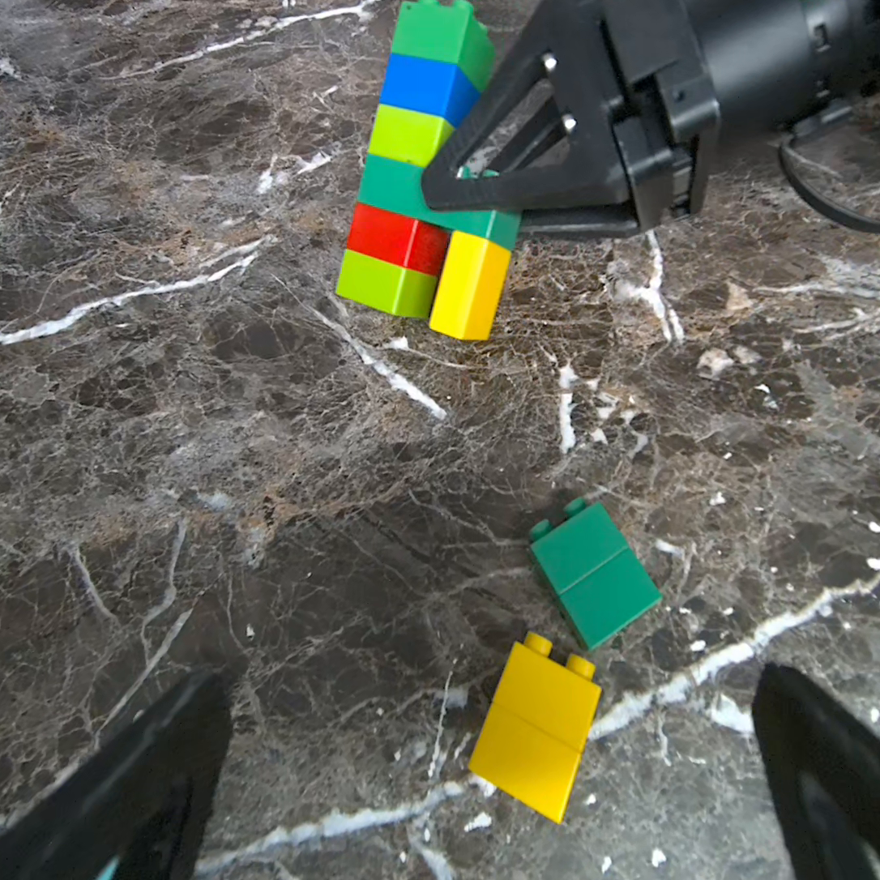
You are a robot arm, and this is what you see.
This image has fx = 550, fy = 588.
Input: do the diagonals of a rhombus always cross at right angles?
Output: Yes, a rhombus's diagonals are always perpendicular.
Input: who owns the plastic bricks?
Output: I can't tell who owns them from a photo.
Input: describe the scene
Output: A black robotic gripper holds a multicoloured assembly of toy bricks over a dark veined stone-look surface, with green and yellow bricks lying loose nearby.
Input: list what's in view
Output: Toy bricks, black gripper, cable, dark veined surface, blurry dark fingers
Input: alignment move for the dark green wide brick at column 392, row 184? Measure in cm. No need to be exact. Digits only. Positive means right and up.
Output: [-4, +5]
Input: Is the pointing axis of your fingers within 4.2 cm of the loose dark green studded brick at column 592, row 572? (Y/N)
Output: N
